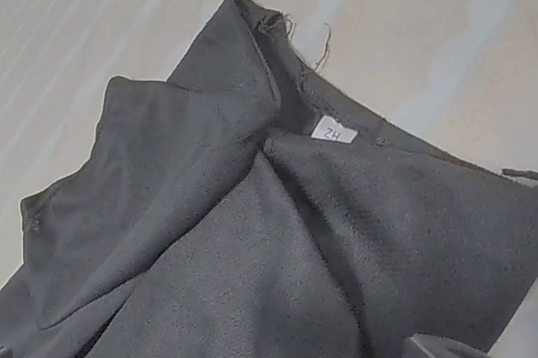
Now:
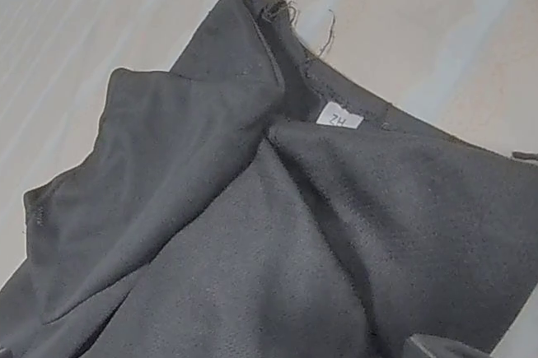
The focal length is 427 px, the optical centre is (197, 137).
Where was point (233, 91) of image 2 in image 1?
[230, 104]
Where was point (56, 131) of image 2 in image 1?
[53, 136]
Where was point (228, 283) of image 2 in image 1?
[224, 293]
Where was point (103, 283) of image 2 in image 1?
[100, 291]
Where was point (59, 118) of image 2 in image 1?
[56, 125]
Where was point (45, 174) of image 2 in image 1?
[42, 181]
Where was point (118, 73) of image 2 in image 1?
[115, 81]
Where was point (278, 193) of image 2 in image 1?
[273, 206]
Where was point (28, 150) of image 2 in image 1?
[24, 155]
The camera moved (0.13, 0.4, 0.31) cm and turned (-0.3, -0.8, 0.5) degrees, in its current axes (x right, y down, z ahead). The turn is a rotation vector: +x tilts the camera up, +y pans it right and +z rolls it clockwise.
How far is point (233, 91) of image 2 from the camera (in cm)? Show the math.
Same point in image 1: (230, 104)
Lens distortion: small
With the camera's turn undone = (230, 104) rotated by (0.3, 0.8, -0.5) degrees = (236, 101)
Shift in y = 101 - 91 = 10 px
Pixels from centre = 101 - 137 = -36 px
Depth = (focal length * move down - pixels from centre * move ahead) / shift = (427 * 0.4 - (-36) * 0.31) / 10 = (170.8 - (-11.16)) / 10 = 181.96 / 10 = 18.2 cm
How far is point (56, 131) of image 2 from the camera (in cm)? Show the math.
Same point in image 1: (53, 136)
Lens distortion: small
With the camera's turn undone = (53, 136) rotated by (0.3, 0.8, -0.5) degrees = (60, 135)
Shift in x = 60 - 56 = 4 px, too small to triangulate
Depth by eye: about 34.2 cm
